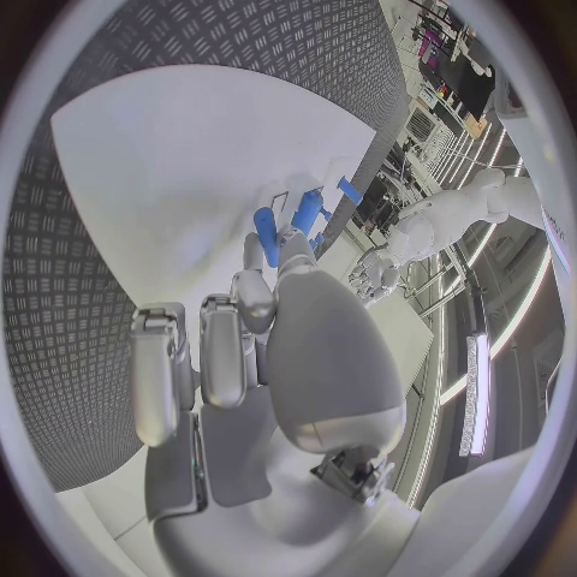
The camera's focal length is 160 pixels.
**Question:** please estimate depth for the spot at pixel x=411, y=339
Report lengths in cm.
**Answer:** The depth is 101.9 centimetres.

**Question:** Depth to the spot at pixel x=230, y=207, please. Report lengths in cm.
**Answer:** 10.7 centimetres or so.

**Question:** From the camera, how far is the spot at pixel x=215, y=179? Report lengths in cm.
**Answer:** The spot at pixel x=215, y=179 sits about 8.3 centimetres away.

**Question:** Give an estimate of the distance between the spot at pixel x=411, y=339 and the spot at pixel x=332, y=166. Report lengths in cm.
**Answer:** About 134.2 centimetres apart.

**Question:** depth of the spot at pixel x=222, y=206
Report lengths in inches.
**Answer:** The depth is 4.0 inches.

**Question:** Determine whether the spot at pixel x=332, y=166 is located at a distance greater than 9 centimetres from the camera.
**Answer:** Yep

